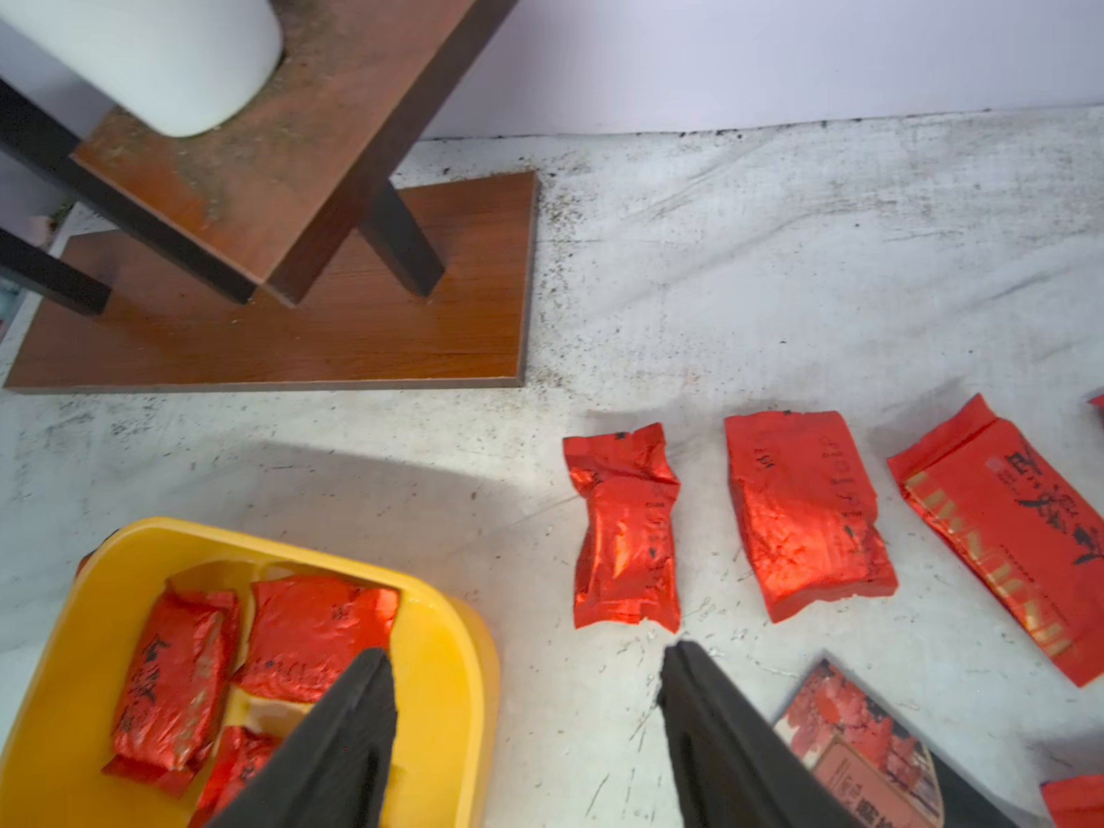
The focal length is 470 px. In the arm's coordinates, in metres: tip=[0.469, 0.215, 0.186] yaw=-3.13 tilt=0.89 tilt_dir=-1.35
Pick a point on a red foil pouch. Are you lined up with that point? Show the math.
Red foil pouch: pixel (1072, 582)
Spot straight below the gripper: (606, 638)
Error right in the picture: about 0.199 m
Error up in the picture: about 0.023 m
Picture right, in the arm's axes = (cos(yaw), sin(yaw)) = (cos(-3.13), sin(-3.13)) = (-1.000, -0.012)
Picture up, in the arm's axes = (-sin(yaw), cos(yaw)) = (0.012, -1.000)
Move = error right * picture right + error up * picture up = 0.199 * (-1.000, -0.012) + 0.023 * (0.012, -1.000) = (-0.199, -0.025) m
Goal = tip + move = (0.469, 0.215) + (-0.199, -0.025) = (0.270, 0.190) m
Distance to move = sqrt((-0.199)^2 + (-0.025)^2) = 0.201 m
Lined up (within 0.02 m)? 0.201 >= 0.02, so no
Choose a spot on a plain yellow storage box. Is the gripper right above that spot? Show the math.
Plain yellow storage box: pixel (51, 786)
Spot straight below the gripper: (606, 638)
Error right in the picture: about -0.287 m
Error up in the picture: about -0.069 m
Picture right, in the arm's axes = (cos(yaw), sin(yaw)) = (cos(-3.13), sin(-3.13)) = (-1.000, -0.012)
Picture up, in the arm's axes = (-sin(yaw), cos(yaw)) = (0.012, -1.000)
Move = error right * picture right + error up * picture up = -0.287 * (-1.000, -0.012) + (-0.069) * (0.012, -1.000) = (0.286, 0.072) m
Goal = tip + move = (0.469, 0.215) + (0.286, 0.072) = (0.755, 0.287) m
Distance to move = sqrt(0.286^2 + 0.072^2) = 0.295 m
Lined up (within 0.02 m)? 0.295 >= 0.02, so no
